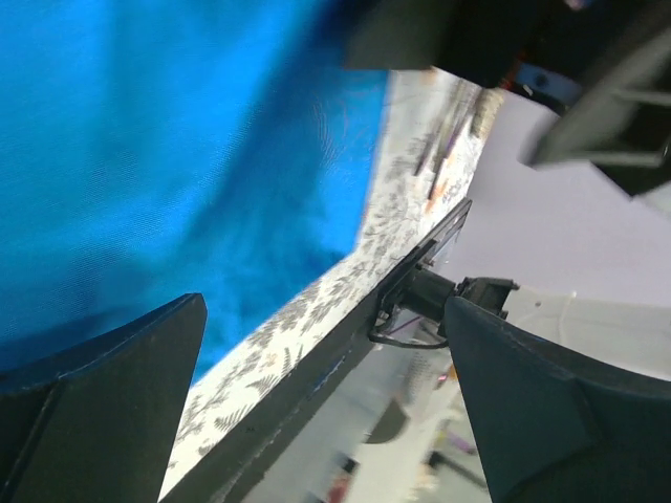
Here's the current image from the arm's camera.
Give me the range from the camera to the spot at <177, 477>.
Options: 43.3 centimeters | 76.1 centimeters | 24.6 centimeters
24.6 centimeters
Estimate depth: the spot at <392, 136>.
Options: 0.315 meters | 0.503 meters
0.315 meters
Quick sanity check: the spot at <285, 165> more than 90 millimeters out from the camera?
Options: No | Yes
Yes
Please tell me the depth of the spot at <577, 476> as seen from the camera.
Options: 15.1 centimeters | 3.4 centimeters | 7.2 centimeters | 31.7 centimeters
7.2 centimeters
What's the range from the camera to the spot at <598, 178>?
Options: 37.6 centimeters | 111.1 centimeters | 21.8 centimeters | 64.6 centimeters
64.6 centimeters
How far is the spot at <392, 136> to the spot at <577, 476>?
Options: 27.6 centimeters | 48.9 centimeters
27.6 centimeters
